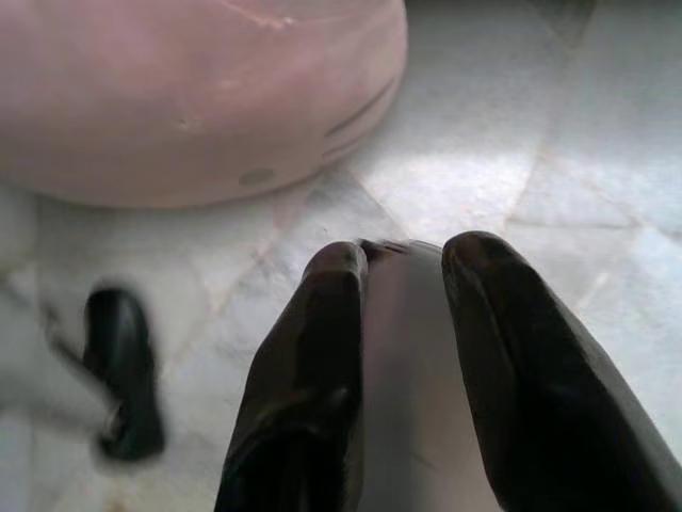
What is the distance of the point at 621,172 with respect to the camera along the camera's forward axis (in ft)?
1.642

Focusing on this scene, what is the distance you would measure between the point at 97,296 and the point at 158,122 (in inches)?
12.40

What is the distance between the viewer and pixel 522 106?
19.70 inches

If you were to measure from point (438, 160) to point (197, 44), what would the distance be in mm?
332

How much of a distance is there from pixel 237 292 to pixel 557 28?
0.484m

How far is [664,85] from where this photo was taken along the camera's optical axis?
0.502m

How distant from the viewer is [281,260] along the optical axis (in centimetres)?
49.6

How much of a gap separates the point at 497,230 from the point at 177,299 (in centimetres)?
37.8

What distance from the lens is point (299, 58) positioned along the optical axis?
0.253 m

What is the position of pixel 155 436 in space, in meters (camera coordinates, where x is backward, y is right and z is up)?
(-0.486, -0.215, -0.220)

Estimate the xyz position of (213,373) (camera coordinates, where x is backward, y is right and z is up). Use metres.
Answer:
(-0.492, -0.149, -0.148)

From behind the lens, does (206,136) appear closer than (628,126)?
Yes

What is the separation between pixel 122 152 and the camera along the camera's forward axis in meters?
0.284

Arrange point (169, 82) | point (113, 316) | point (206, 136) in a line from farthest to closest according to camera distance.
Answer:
1. point (113, 316)
2. point (206, 136)
3. point (169, 82)

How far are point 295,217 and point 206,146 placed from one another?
8.32 inches

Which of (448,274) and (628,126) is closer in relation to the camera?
(448,274)

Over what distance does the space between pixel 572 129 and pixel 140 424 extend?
0.603 m

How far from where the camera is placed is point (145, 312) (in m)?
0.493

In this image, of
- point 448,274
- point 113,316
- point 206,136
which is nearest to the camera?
point 448,274

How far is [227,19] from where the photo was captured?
0.218m

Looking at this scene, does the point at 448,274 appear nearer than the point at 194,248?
Yes

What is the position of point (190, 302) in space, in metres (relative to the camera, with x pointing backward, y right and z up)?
(-0.494, -0.177, -0.066)

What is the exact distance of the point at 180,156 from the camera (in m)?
0.297
